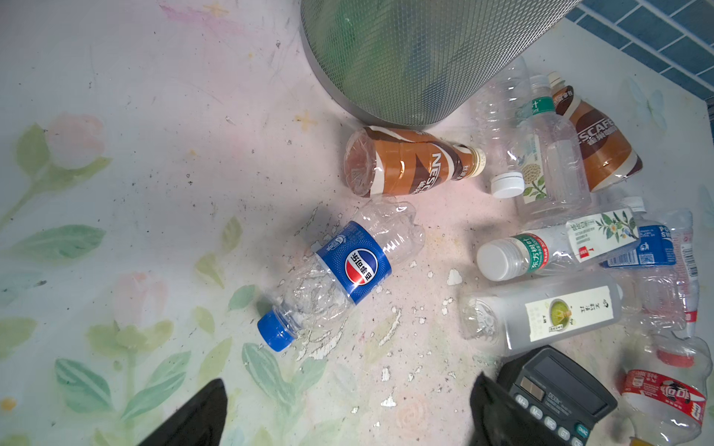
Operator: Camera distance of the point at [237, 89]?
Robot: 251 mm
Operator: how much deeper in the frame is the point at [589, 126] than the point at [51, 46]
Robot: 115 mm
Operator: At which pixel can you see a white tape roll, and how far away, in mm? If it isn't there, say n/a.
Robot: n/a
